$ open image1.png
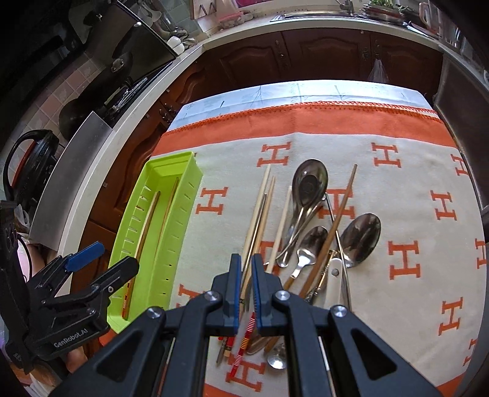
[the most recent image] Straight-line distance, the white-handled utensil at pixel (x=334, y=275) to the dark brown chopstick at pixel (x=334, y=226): 5.3 cm.
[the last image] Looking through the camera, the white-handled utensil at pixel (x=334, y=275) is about 15.6 cm away.
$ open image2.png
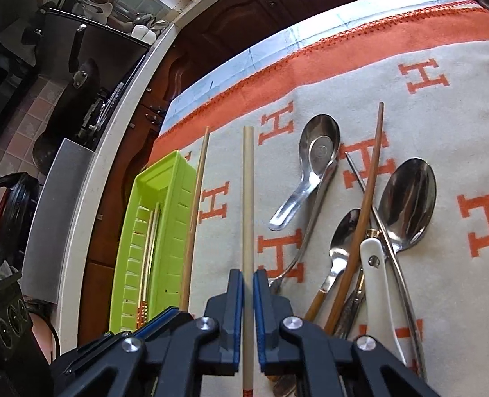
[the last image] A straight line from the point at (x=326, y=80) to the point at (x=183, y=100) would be 35.0 cm long.
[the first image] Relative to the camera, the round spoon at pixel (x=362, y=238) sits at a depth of 16.4 cm.
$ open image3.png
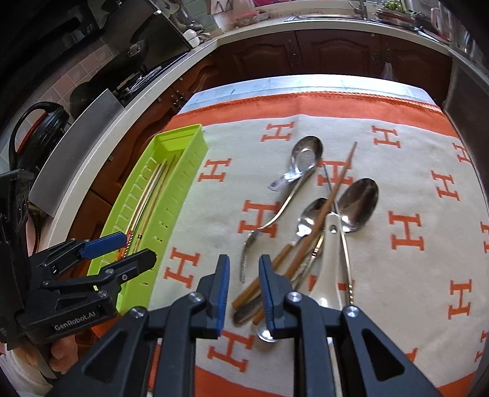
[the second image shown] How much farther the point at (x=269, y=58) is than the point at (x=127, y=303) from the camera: 5.3 cm.
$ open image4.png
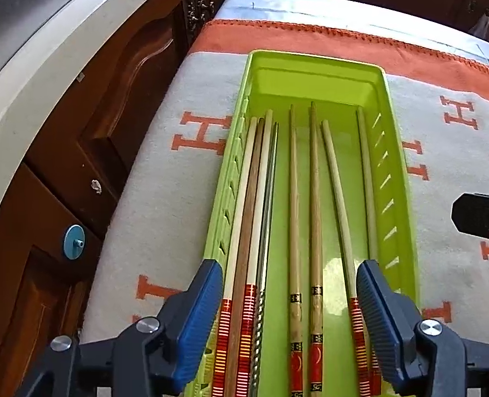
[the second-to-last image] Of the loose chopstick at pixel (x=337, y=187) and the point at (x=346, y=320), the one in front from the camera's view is the point at (x=346, y=320).
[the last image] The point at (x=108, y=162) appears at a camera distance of 34.5 cm.
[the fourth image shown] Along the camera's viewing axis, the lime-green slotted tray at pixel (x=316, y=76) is 25.4 cm out.
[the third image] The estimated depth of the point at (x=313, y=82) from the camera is 35.9 cm.
